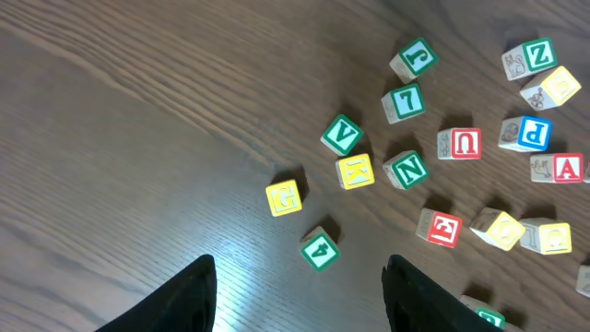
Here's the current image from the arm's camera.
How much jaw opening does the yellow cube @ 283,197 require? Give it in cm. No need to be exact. 3 cm
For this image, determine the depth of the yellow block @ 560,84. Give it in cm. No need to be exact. 29 cm
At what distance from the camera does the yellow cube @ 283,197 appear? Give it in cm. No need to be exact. 29 cm
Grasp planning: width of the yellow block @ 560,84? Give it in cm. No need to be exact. 3 cm
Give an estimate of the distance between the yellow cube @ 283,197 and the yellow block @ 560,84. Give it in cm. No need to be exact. 30 cm
